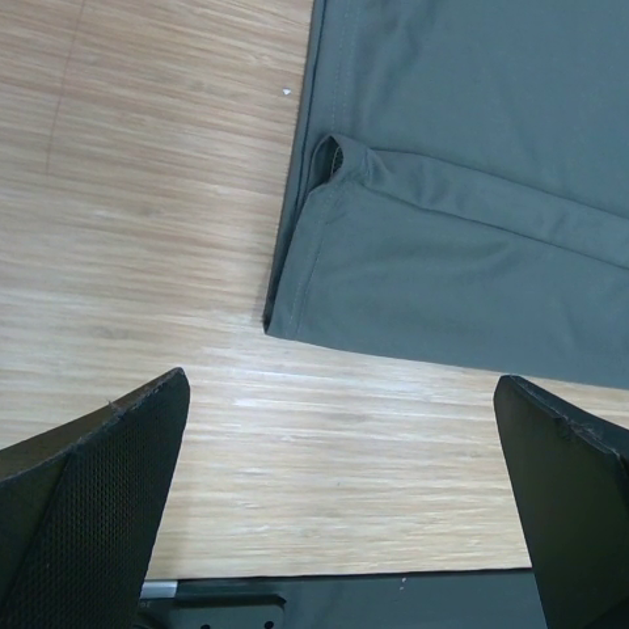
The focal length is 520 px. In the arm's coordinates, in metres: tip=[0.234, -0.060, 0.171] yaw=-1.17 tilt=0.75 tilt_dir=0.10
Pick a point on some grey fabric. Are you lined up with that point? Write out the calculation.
Grey fabric: at (532, 184)
Where the gripper would land if lowered vertically: (274, 305)
Offset right in the image ≈ 0.168 m
Offset up in the image ≈ 0.073 m
Image right, in the arm's axes = (cos(yaw), sin(yaw)) = (cos(-1.17), sin(-1.17)) = (0.390, -0.921)
Image up, in the arm's axes = (-sin(yaw), cos(yaw)) = (0.921, 0.390)
Move = offset right · image right + offset up · image up = 0.168 · (0.390, -0.921) + 0.073 · (0.921, 0.390) = (0.133, -0.126) m
Target = tip + move = (0.234, -0.060) + (0.133, -0.126) = (0.367, -0.186) m
Distance to move = √(0.133² + (-0.126)²) = 0.183 m
Lined up (within 0.02 m)? 0.183 ≥ 0.02, so no
